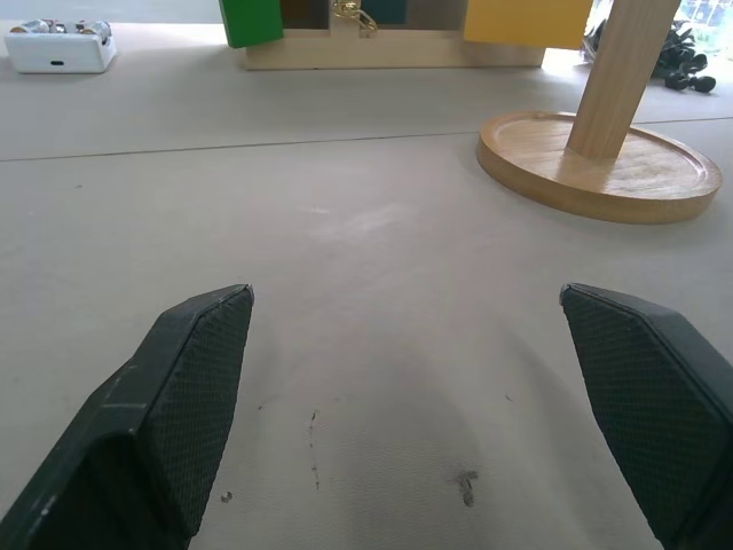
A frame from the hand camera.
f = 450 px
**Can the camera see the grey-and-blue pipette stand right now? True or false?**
False

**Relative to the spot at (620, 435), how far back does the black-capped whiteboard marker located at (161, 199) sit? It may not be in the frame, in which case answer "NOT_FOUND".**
NOT_FOUND

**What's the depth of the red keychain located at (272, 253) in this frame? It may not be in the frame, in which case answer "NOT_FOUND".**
NOT_FOUND

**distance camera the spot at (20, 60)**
318 millimetres

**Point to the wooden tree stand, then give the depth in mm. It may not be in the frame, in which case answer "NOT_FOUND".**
(601, 162), 233 millimetres

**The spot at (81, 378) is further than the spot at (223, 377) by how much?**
37 millimetres

